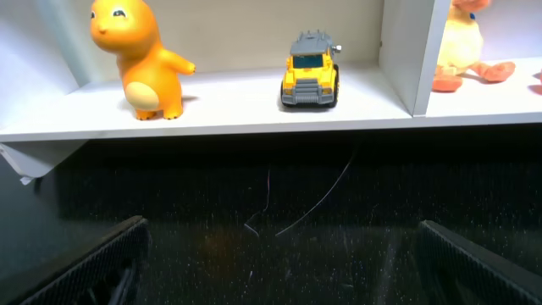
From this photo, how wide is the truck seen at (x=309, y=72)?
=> Somewhere near 5.6 cm.
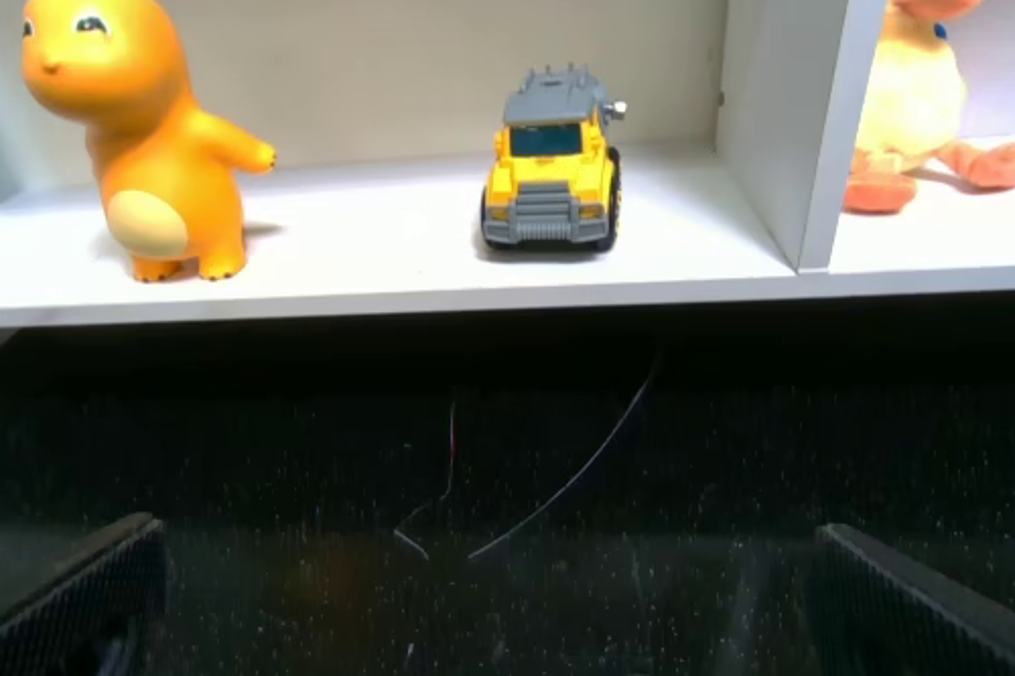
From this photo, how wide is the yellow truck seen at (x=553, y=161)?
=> Somewhere near 5.7 cm.
